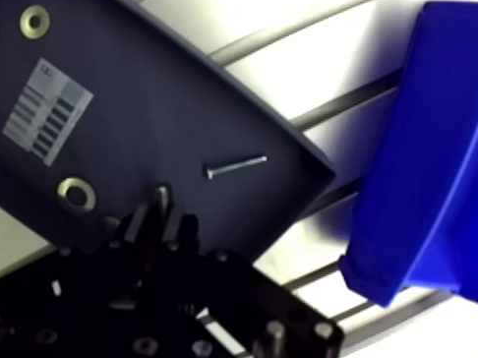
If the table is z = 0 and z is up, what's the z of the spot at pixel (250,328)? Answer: 0.106 meters
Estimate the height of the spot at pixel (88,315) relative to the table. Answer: 0.119 meters
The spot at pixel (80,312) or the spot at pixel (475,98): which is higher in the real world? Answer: the spot at pixel (80,312)
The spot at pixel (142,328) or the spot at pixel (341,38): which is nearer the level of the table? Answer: the spot at pixel (341,38)
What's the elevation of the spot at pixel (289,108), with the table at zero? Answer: 0.000 meters
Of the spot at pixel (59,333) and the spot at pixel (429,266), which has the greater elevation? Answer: the spot at pixel (59,333)
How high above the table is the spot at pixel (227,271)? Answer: 0.090 meters
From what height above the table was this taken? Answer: 0.191 meters
